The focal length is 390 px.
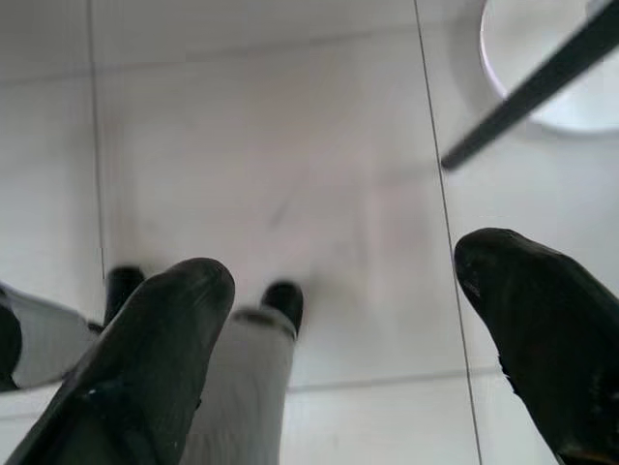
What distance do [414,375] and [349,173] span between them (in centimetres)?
32.9

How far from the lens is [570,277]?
69mm

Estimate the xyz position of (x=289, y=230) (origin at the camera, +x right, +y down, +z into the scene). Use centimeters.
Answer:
(-3.0, 0.5, 62.6)

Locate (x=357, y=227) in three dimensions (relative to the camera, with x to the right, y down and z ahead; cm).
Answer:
(7.8, 0.0, 62.2)

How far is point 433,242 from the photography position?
612 mm

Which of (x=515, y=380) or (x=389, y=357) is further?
(x=389, y=357)

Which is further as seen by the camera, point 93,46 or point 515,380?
point 93,46

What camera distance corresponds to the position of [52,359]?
1.242 ft

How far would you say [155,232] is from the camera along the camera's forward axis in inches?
24.87

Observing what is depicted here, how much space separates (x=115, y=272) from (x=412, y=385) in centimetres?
49.0

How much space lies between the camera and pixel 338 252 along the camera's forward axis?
0.618 metres

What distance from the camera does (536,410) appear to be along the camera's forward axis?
0.075m

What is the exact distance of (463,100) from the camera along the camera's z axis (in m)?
0.636

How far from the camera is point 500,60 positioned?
56.0 centimetres

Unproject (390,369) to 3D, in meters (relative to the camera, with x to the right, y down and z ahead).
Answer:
(0.125, 0.217, 0.593)

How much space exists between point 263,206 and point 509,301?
1.861ft

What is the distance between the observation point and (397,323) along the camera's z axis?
1.974 ft

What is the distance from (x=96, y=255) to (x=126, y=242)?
51 millimetres

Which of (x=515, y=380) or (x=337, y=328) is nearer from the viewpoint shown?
(x=515, y=380)

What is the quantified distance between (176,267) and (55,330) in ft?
1.241

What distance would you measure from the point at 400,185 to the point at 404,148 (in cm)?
6.1
